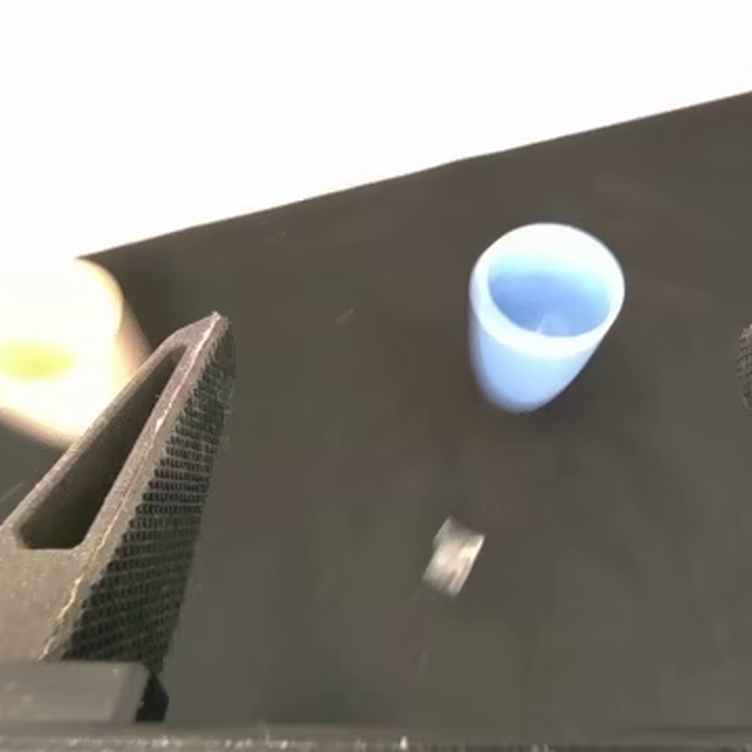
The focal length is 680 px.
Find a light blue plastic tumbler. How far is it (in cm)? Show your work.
Location: (546, 280)
Endpoints: (472, 272), (592, 352)
Span in the image = √((592 − 472)² + (352 − 272)²) = 144 px
Actual span ≈ 7.5 cm
Distance = focal length × actual span ÷ span in the image = 680 × 7.5 ÷ 144 = 35.4 cm
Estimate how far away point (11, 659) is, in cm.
6.3
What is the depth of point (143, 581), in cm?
8.2
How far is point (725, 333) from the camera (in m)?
0.46
